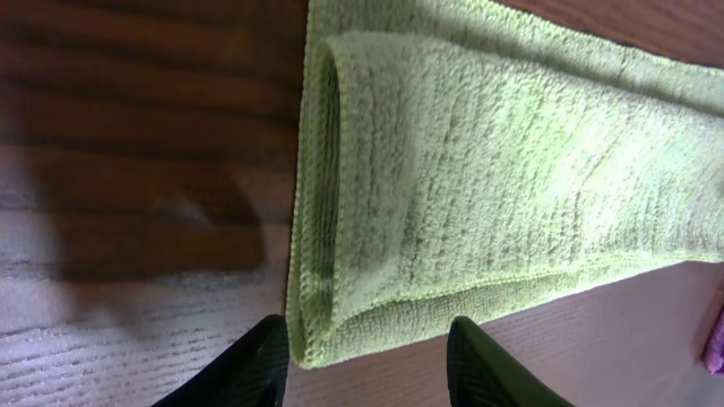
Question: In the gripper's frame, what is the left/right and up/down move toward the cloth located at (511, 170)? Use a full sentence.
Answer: The alignment correction needed for the cloth located at (511, 170) in the gripper's own frame is 0.054 m to the right and 0.025 m up.

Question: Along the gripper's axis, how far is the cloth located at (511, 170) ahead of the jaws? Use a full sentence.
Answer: The forward distance from the fingertips along the approach axis to the cloth located at (511, 170) is 0.054 m.

